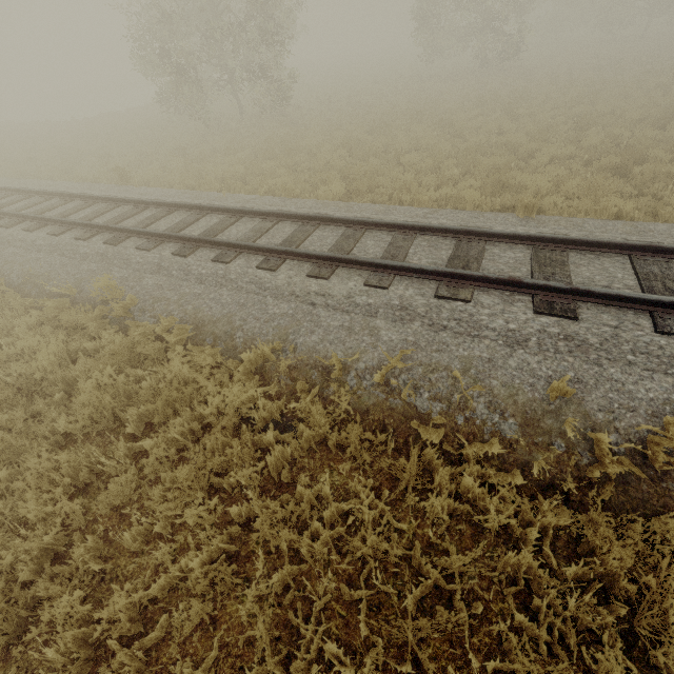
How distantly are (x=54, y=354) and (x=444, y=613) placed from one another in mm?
6590

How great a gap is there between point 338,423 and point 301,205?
6486mm

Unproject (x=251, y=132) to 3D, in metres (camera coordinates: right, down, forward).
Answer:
(-4.29, -10.23, 16.83)

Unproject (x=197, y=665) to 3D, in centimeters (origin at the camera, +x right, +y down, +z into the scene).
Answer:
(-120, 283, 291)

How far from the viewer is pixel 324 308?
5559 millimetres

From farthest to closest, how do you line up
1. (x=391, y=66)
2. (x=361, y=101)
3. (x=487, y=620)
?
(x=391, y=66) → (x=361, y=101) → (x=487, y=620)

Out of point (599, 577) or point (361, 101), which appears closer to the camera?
point (599, 577)

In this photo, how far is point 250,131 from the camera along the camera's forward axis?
17016 mm

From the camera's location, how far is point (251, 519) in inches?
148

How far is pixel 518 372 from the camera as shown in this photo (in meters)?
4.21

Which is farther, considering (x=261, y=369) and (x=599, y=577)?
(x=261, y=369)

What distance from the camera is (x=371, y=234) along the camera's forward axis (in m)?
7.02

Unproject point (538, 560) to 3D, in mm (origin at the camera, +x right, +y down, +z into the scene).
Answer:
(1932, 2144, 3229)

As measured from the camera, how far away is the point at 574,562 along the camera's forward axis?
319cm

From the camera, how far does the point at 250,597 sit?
2.95 meters

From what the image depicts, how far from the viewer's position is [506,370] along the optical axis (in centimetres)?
425

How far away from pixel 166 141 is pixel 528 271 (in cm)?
1873

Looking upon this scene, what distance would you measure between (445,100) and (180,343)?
20.2 meters

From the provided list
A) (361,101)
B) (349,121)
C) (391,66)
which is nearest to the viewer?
(349,121)

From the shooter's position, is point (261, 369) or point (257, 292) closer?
point (261, 369)

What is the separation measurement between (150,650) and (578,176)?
41.7 feet
